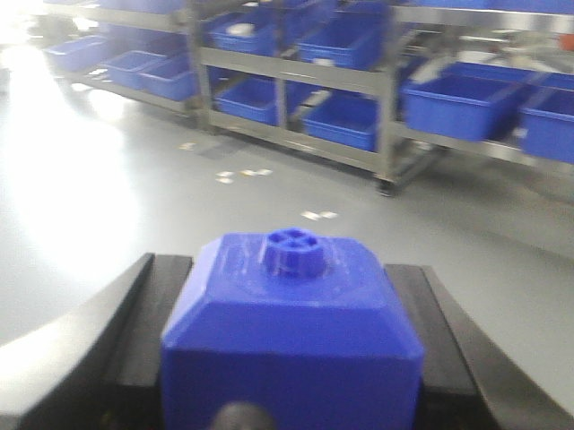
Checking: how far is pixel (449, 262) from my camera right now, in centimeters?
168.8 centimeters

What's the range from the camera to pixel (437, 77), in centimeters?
200.9 centimeters

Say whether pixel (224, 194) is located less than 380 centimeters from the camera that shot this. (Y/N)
Y

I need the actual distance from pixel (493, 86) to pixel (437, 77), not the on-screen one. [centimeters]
23.9 centimeters

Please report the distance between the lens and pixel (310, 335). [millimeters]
76 millimeters

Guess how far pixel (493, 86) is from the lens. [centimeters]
196.0 centimeters

